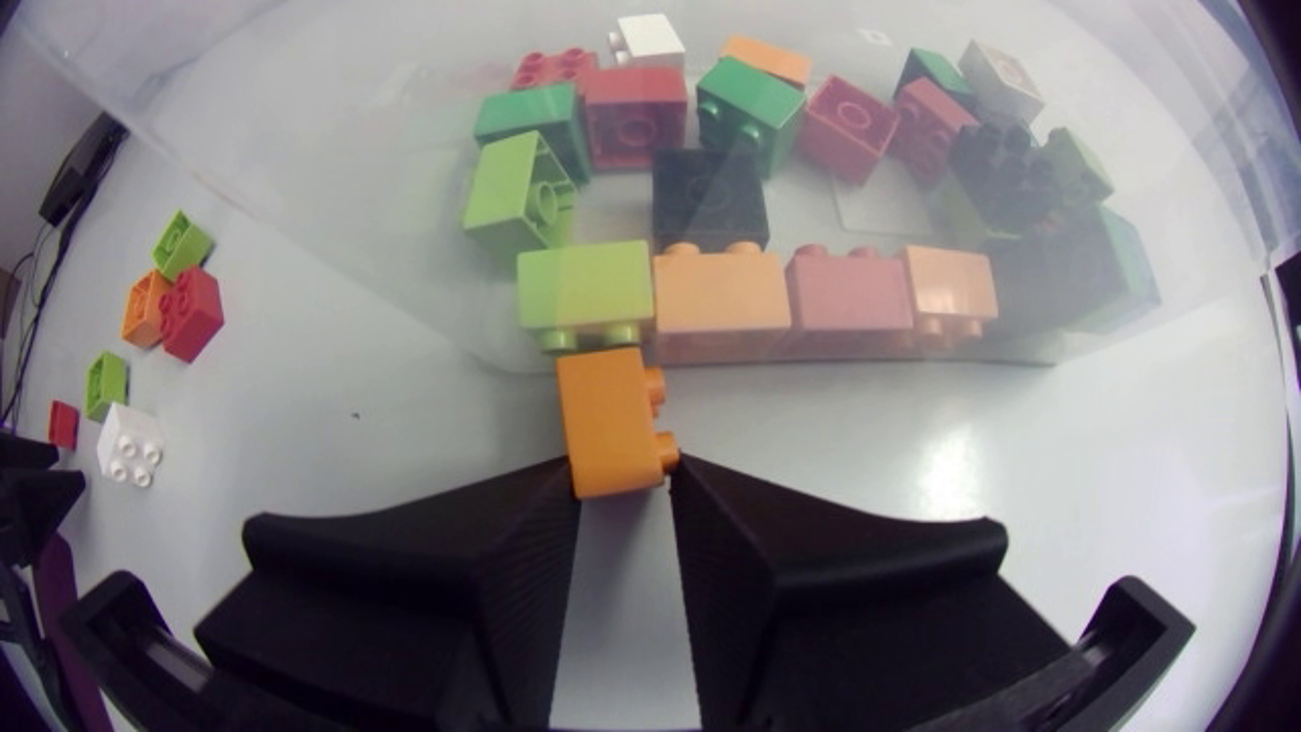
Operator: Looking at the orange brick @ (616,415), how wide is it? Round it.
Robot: 0.02 m.
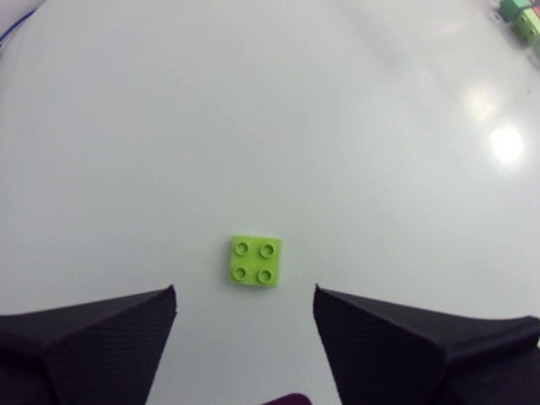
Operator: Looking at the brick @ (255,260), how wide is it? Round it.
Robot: 0.03 m.
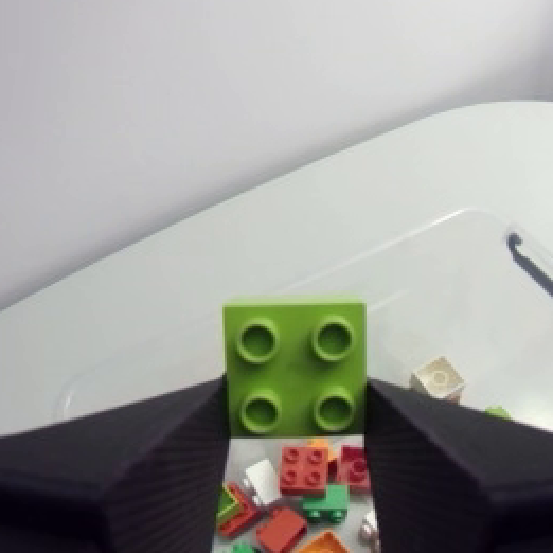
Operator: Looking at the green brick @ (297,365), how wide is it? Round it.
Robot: 0.03 m.
